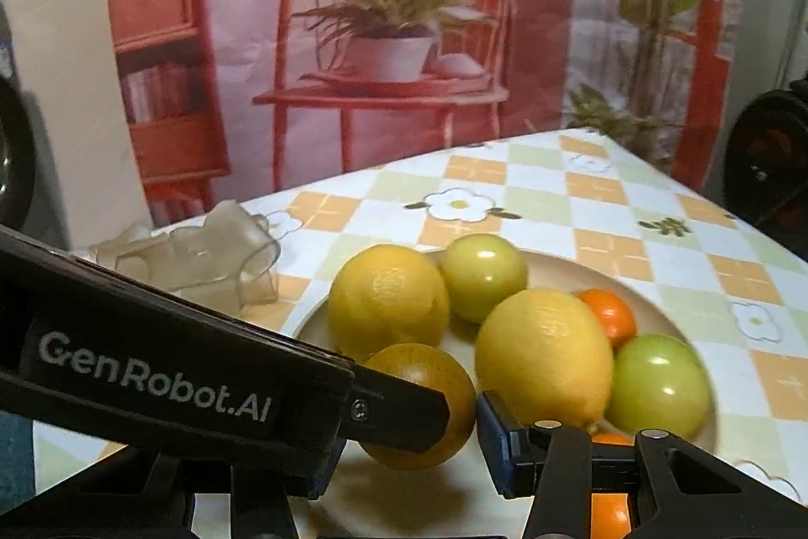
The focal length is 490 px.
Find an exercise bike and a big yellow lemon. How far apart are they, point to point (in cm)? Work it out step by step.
Exercise bike: at (804, 173), depth ≈ 84.7 cm
Big yellow lemon: at (388, 295), depth ≈ 20.6 cm
Difference in the image plane ≈ 95.4 cm
Depth difference = 84.7 - 20.6 = 64.1 cm
Distance = sqrt(difference in the image plane^2 + depth difference^2) = sqrt(95.4^2 + 64.1^2) = 114.9 cm
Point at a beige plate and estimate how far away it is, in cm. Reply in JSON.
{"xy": [370, 500], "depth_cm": 18.0}
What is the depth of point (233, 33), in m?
0.734
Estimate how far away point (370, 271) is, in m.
0.215
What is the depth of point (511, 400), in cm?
18.4
